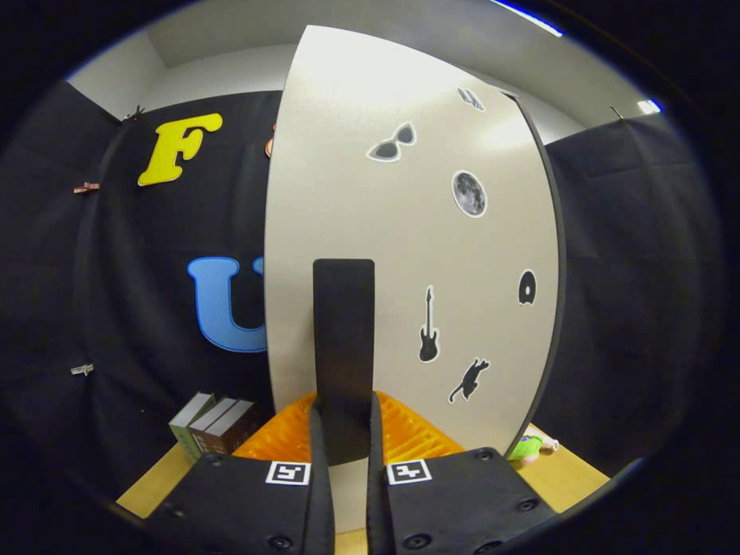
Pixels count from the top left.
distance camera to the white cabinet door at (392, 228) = 19.2 cm
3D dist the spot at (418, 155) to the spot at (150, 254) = 78.7 cm
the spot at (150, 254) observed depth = 57.2 cm
